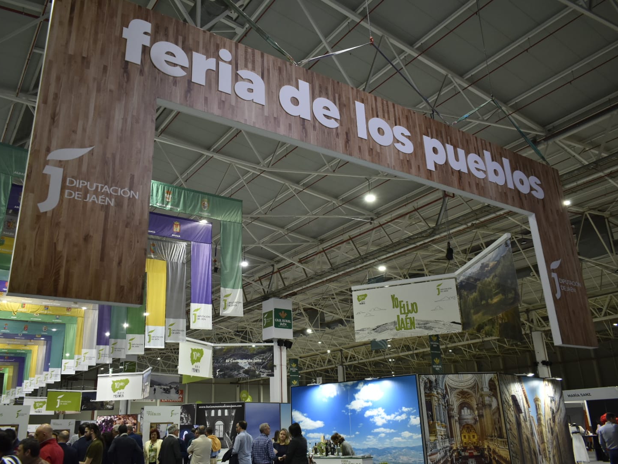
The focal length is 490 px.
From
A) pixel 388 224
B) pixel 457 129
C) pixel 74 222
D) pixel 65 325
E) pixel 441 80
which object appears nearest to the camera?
pixel 74 222

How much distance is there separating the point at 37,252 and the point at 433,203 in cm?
1163

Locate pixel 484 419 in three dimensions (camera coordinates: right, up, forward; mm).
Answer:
(3194, -3423, 9098)

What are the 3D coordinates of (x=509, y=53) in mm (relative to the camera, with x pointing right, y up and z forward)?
(3452, 3070, 8604)

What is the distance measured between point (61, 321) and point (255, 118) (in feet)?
50.0

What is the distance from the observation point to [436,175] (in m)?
5.30

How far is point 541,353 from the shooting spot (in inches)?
851

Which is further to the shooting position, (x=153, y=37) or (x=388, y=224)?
(x=388, y=224)

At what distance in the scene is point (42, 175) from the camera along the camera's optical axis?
303 cm

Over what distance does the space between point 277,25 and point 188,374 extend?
9637mm

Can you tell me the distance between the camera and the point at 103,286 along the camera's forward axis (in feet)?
10.2

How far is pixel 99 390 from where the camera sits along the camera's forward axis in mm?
17197

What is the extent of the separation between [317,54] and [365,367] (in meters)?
35.2

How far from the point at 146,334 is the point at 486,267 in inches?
255

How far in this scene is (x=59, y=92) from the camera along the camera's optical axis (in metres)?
3.28

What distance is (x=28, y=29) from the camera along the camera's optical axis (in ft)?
24.5

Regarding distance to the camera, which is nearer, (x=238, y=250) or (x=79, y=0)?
(x=79, y=0)

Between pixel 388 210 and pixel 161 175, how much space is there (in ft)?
20.1

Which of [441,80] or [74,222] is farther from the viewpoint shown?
[441,80]

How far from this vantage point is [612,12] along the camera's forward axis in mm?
7894

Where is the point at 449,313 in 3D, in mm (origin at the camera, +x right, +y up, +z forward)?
(2893, -1676, 10262)

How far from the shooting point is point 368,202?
13.2 m

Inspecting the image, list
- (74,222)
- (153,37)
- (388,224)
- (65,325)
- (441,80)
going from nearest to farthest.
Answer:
(74,222) → (153,37) → (441,80) → (388,224) → (65,325)
